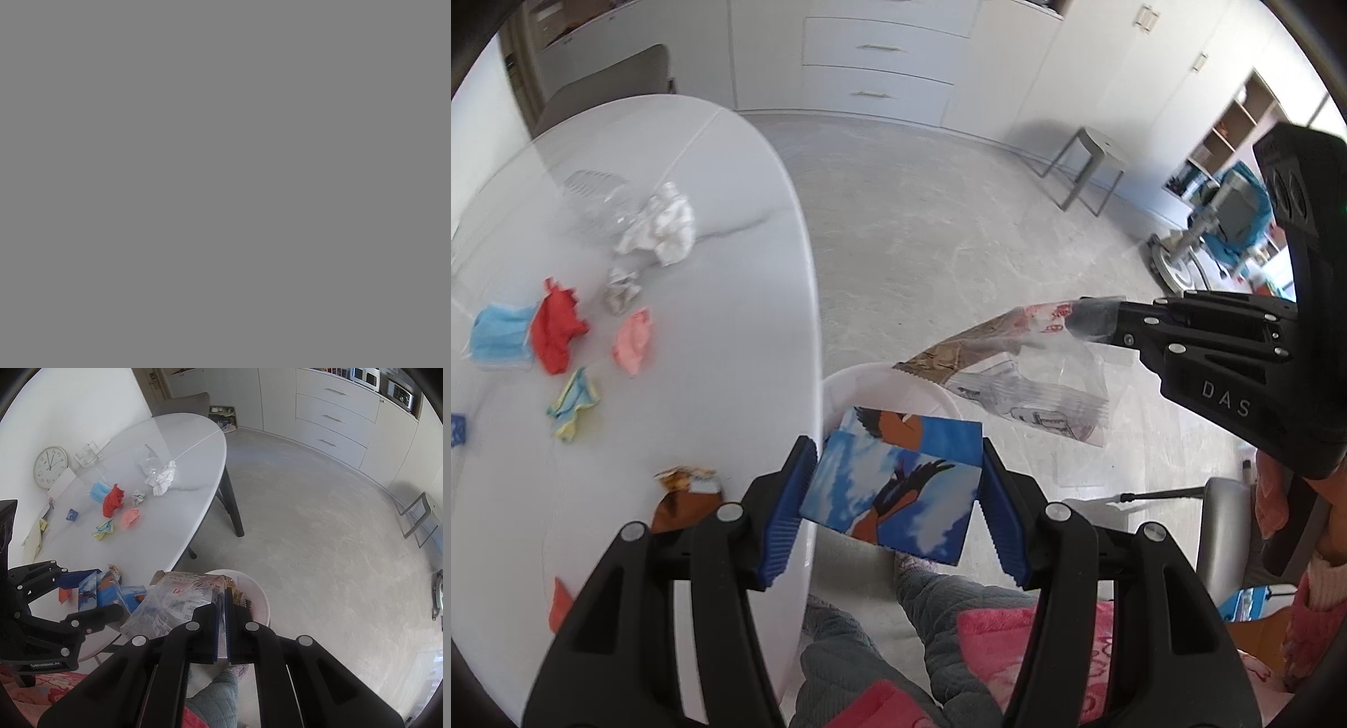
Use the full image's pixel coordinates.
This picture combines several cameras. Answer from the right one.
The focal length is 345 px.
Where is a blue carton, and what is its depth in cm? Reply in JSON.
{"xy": [900, 493], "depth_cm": 9.2}
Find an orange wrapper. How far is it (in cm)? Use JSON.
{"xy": [686, 493], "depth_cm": 17.6}
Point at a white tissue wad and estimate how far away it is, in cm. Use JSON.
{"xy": [661, 230], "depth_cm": 23.7}
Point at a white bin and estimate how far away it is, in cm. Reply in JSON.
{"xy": [844, 381], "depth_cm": 49.8}
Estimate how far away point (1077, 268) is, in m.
1.382
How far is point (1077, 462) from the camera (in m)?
1.043
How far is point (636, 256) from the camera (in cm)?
24.8
